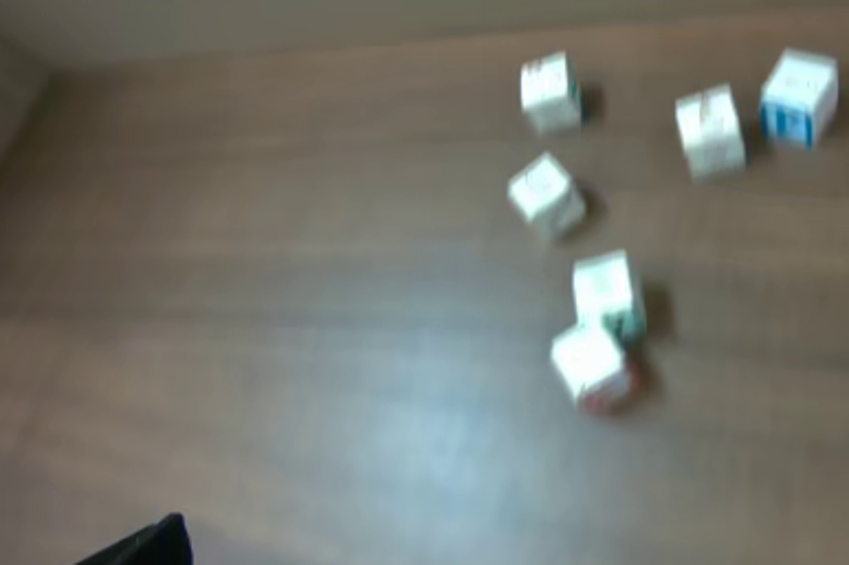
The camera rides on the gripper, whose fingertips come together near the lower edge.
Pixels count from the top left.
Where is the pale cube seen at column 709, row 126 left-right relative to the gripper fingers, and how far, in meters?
Roughly 0.092 meters to the right.
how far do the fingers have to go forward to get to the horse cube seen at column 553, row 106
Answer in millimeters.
382 millimeters from the fingertips.
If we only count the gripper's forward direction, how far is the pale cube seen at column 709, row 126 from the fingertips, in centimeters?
The pale cube seen at column 709, row 126 is 31.9 centimeters ahead.
